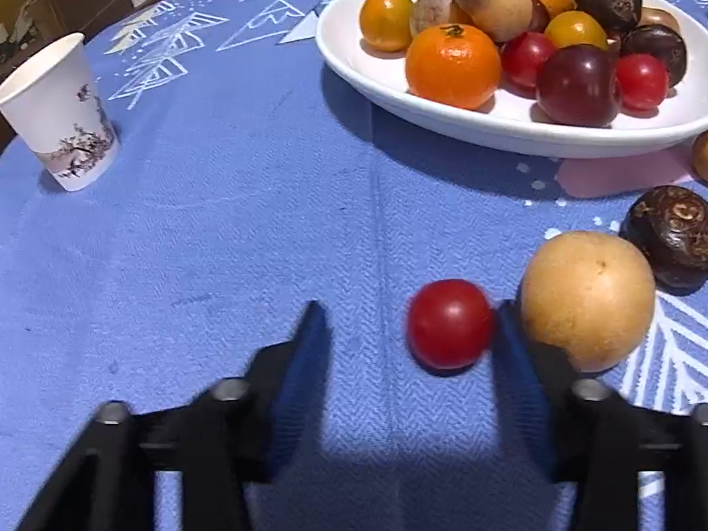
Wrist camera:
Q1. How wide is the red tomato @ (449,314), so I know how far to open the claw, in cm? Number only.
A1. 2.5

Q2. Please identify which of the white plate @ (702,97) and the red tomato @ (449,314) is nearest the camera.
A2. red tomato

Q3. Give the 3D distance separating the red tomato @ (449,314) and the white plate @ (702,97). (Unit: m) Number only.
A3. 0.190

